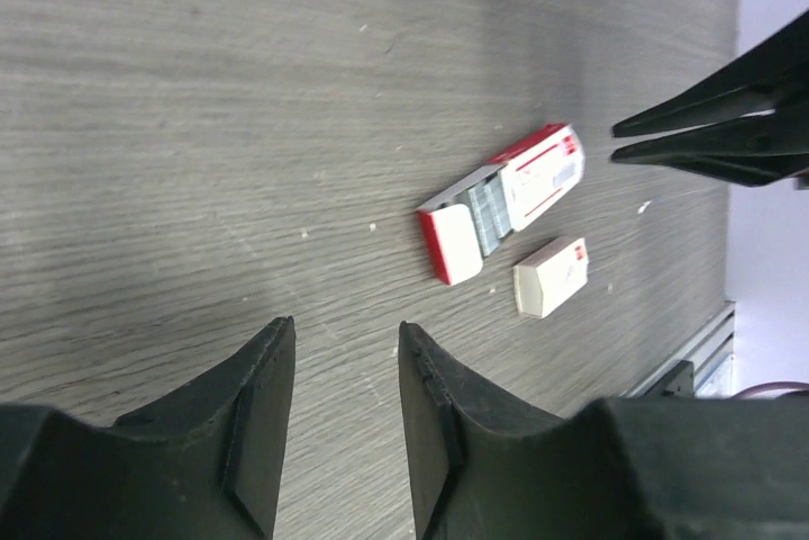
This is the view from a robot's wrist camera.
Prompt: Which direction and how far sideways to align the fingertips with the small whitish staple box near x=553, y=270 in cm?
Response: 11.6 right

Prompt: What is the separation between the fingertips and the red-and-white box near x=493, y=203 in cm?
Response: 12.2

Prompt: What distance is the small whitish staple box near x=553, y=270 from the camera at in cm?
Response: 27.3

